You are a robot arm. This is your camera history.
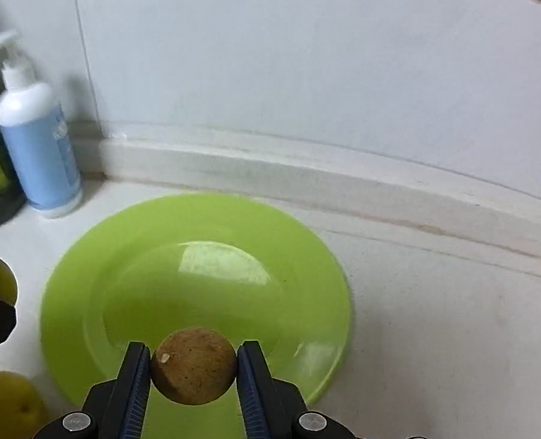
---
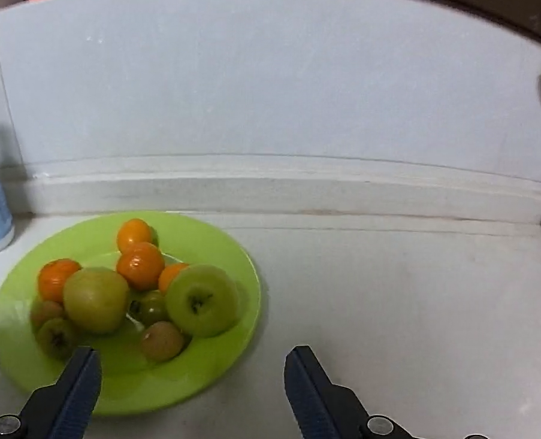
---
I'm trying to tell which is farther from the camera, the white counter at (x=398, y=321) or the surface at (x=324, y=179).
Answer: the surface at (x=324, y=179)
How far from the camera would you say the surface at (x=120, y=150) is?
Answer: ~0.366 metres
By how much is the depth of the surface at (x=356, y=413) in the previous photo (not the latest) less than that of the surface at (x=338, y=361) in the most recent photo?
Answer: 0.046 metres
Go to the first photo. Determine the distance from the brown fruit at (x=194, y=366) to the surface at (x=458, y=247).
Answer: ~0.319 metres
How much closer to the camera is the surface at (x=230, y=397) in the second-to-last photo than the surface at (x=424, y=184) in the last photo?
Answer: 0.212 metres
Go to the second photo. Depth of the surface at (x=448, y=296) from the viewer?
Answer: ~0.325 metres
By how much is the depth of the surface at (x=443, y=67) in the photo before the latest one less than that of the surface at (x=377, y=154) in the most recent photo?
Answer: 0.136 metres
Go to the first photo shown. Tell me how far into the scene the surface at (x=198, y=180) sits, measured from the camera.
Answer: ~0.361 metres
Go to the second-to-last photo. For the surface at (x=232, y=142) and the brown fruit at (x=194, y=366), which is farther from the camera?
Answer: the surface at (x=232, y=142)
